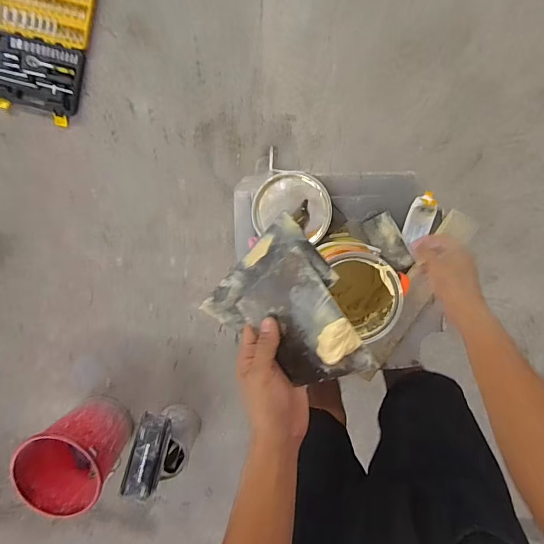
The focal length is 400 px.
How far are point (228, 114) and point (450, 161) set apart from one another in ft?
2.253

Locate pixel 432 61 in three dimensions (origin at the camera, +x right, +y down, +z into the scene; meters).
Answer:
(0.465, -0.611, 1.077)

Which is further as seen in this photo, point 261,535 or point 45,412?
point 45,412

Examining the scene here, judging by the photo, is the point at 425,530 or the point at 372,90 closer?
the point at 425,530

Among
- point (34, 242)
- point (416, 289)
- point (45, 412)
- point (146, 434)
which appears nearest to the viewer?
point (416, 289)

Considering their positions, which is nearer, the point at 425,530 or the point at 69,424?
the point at 425,530

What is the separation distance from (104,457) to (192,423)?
270mm

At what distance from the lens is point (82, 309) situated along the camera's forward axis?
1.413m

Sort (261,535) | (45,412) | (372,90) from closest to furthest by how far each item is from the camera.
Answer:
1. (261,535)
2. (372,90)
3. (45,412)

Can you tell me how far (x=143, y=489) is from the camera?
4.182 ft

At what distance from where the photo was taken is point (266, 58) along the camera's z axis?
3.759 feet

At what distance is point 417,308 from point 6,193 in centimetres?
131.1

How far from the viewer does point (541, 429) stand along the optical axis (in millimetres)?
406

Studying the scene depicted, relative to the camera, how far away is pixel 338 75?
1125mm

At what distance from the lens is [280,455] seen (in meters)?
0.400

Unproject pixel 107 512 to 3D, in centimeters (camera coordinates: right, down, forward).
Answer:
(-61.2, 89.7, 164.0)

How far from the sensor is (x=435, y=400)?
2.333ft

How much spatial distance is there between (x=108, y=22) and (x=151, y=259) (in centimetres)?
73.6

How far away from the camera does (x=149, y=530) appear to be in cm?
163.0

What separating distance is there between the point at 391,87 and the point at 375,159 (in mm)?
211

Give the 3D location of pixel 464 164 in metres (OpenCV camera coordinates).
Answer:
(0.574, -0.322, 1.129)

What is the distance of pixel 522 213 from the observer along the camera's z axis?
1138 millimetres

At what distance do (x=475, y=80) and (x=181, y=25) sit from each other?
2.935 ft
